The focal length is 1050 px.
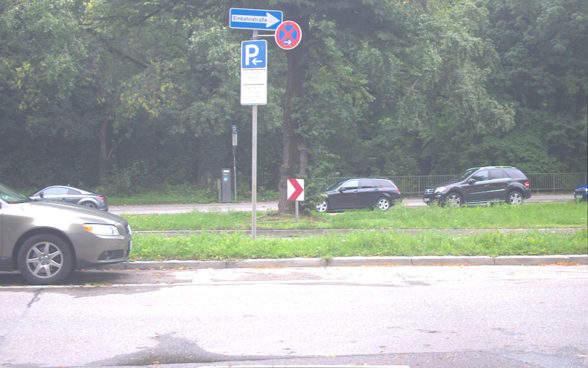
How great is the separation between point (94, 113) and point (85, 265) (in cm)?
4902

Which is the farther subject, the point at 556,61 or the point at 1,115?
the point at 556,61

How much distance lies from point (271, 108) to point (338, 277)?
35241mm

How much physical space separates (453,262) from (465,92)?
3617 centimetres

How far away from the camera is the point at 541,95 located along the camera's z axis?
60.8m

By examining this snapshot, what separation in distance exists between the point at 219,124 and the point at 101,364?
44.0m

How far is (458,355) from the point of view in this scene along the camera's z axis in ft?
27.5

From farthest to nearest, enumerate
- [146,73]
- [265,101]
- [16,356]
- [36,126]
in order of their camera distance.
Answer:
1. [146,73]
2. [36,126]
3. [265,101]
4. [16,356]

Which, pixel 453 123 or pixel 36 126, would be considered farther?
pixel 453 123

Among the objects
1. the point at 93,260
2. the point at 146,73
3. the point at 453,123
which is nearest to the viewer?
the point at 93,260

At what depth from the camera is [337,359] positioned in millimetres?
8301

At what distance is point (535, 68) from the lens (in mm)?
56383

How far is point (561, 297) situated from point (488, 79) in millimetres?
39740

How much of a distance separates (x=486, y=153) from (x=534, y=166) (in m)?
2.73

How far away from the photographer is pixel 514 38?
5769 cm

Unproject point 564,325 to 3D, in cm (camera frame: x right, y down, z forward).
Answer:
(263, 139, 1014)

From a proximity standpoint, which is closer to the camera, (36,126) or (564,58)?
(36,126)

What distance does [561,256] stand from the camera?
598 inches

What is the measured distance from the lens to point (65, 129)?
5372 centimetres

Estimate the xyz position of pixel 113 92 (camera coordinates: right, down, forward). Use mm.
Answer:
(-8187, -3985, 48098)

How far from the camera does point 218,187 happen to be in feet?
171

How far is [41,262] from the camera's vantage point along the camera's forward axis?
1279cm

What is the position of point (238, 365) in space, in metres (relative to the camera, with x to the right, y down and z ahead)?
(-0.42, 1.42, 8.14)
